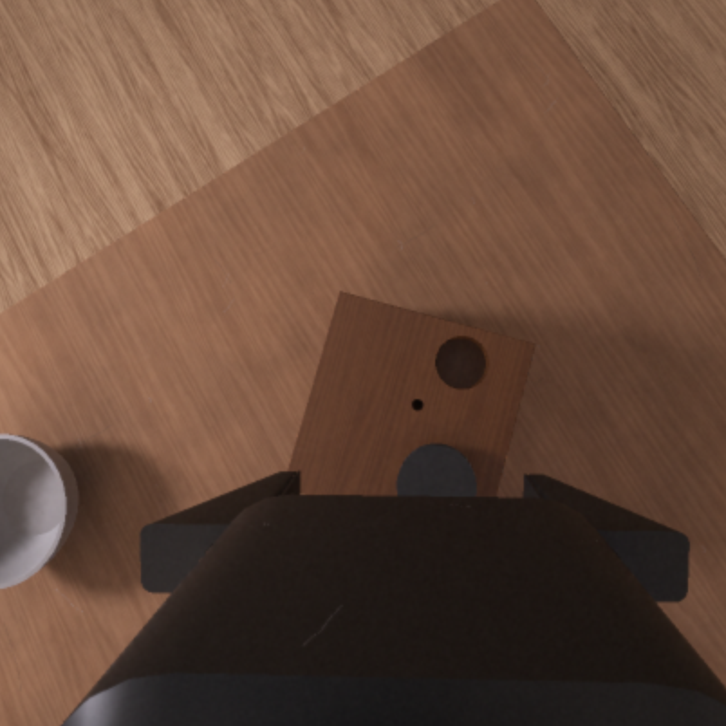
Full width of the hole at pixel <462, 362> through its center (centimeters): 2.9
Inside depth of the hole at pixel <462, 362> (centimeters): 1.9
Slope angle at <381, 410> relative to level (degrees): 0
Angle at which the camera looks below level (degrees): 80
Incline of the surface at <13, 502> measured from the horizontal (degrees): 0
